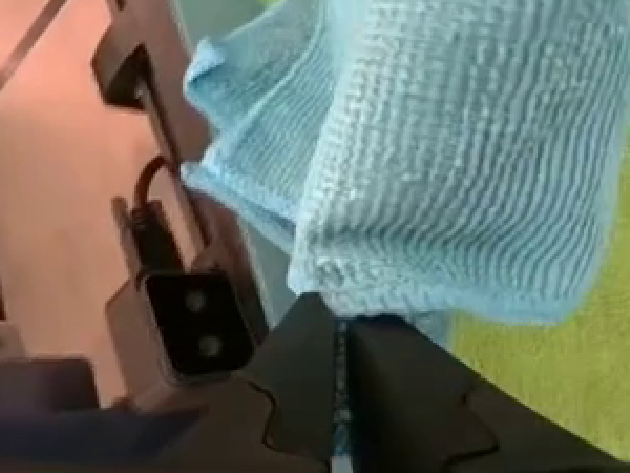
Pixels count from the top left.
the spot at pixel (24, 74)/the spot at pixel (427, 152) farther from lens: spot at pixel (24, 74)
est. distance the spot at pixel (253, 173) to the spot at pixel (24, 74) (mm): 2306
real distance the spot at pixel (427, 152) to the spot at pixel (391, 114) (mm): 8
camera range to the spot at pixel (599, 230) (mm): 107
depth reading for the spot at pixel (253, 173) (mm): 162
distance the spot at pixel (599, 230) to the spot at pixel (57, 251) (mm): 2060
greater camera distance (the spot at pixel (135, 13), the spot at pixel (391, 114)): spot at pixel (135, 13)
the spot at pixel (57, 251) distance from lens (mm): 1997
